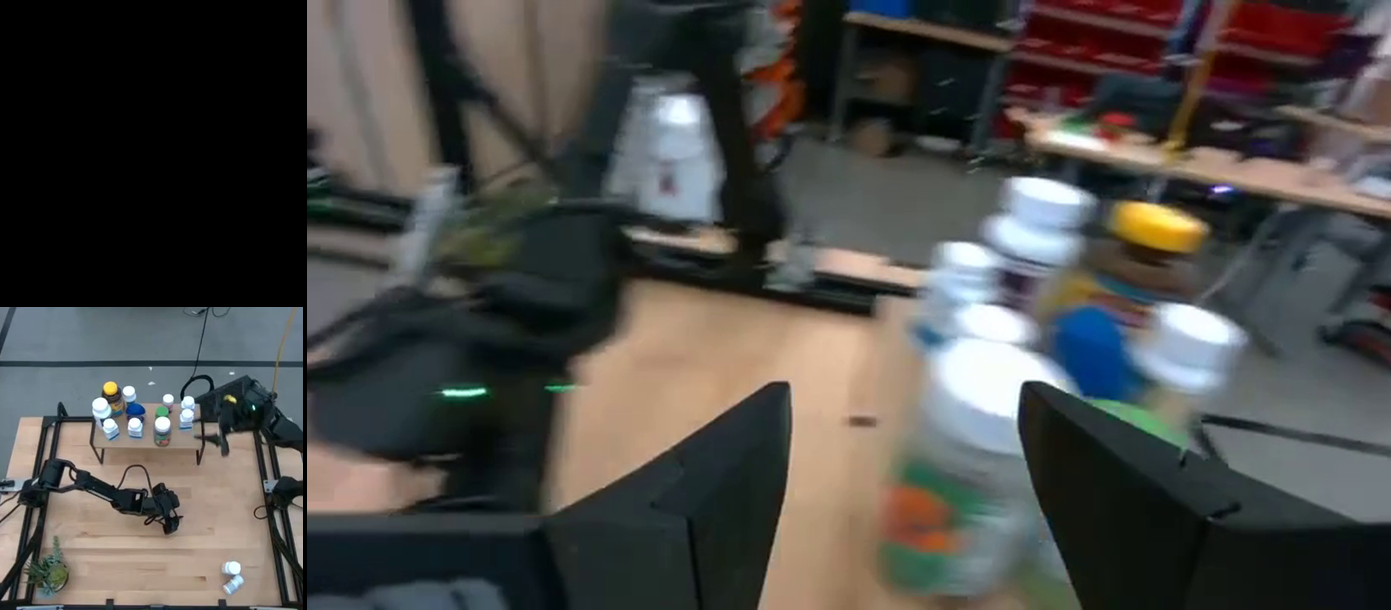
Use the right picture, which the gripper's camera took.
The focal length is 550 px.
So is the white-capped bottle seen at (959, 459) left of the fingers, or right of them? Right
Moving forward 0.03m along where it's aimed, does the hand stay short of the white-capped bottle seen at (959, 459)? Answer yes or no. Yes
Which direction along the image's vertical axis must the gripper shift to point at the white-capped bottle seen at (959, 459)? Down
